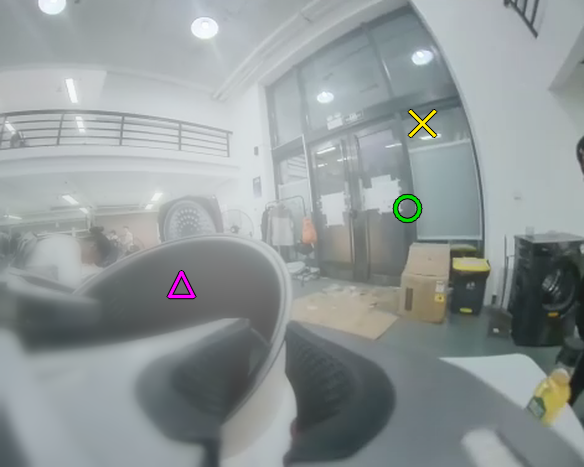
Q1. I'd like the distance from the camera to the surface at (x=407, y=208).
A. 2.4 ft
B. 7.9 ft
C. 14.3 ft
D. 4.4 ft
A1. B

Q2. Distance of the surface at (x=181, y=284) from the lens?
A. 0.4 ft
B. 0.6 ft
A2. B

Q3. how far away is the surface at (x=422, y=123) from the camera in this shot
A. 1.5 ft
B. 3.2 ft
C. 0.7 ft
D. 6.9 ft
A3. D

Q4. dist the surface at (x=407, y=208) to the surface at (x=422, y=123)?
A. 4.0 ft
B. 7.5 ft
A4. A

